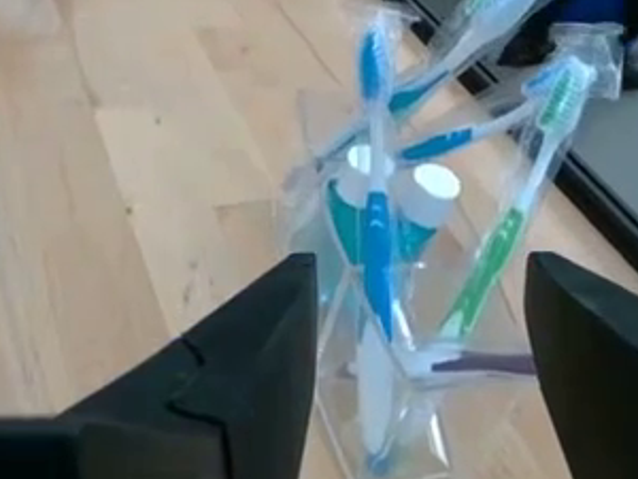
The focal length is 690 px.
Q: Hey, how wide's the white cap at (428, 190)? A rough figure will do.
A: 3 cm
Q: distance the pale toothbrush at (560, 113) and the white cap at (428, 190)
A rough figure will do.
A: 6 cm
